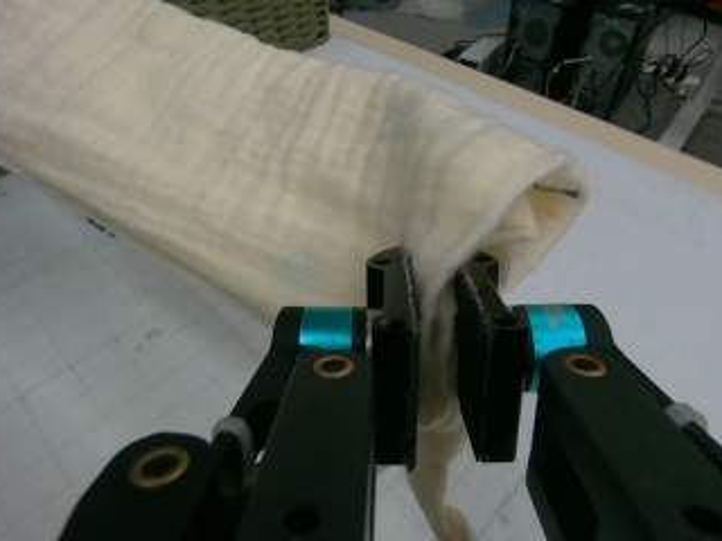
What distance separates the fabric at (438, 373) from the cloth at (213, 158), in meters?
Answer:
My estimate is 0.077 meters.
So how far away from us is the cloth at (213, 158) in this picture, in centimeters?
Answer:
It's 12.4 centimeters away.
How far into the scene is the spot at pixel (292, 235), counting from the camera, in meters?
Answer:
About 0.108 meters.
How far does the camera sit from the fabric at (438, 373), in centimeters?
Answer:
That's 9.5 centimeters.
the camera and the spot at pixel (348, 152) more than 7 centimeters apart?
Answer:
yep
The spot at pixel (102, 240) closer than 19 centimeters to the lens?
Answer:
nope
